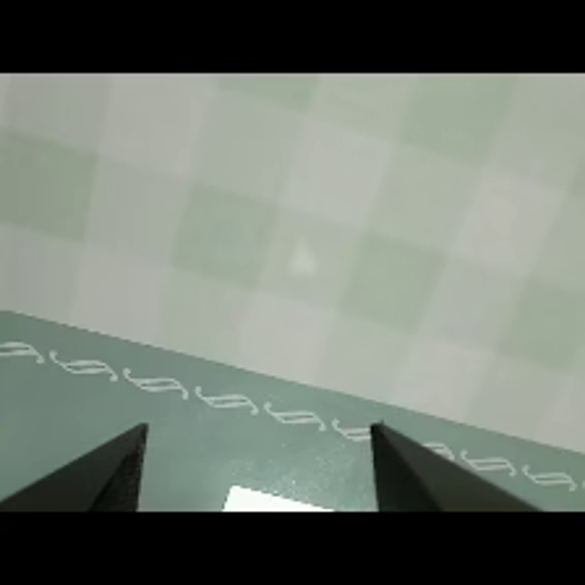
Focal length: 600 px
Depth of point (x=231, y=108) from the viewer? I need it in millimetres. 251
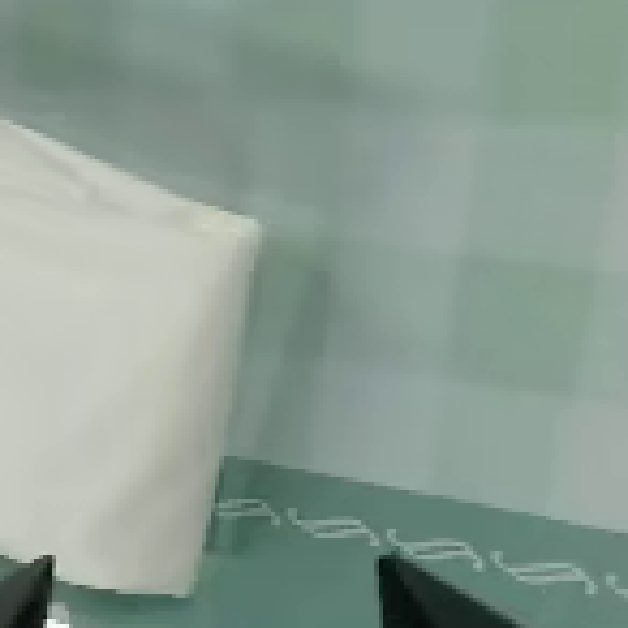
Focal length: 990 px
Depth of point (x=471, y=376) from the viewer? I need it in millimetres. 312
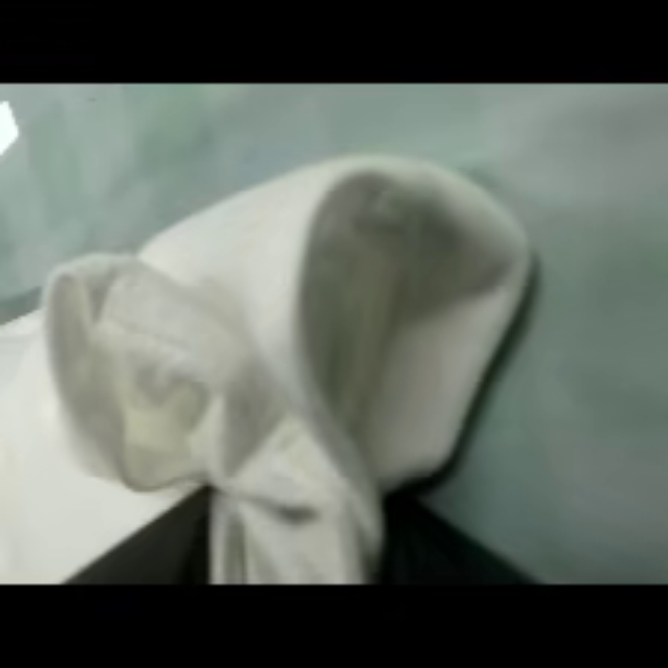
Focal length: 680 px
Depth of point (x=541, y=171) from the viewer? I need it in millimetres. 116
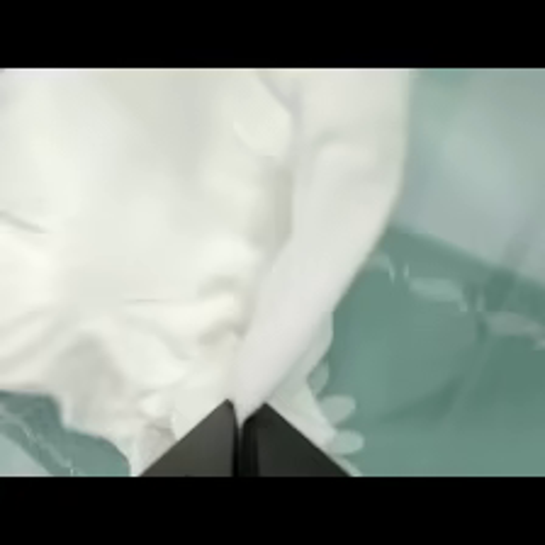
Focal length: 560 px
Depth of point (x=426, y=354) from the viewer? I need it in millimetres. 260
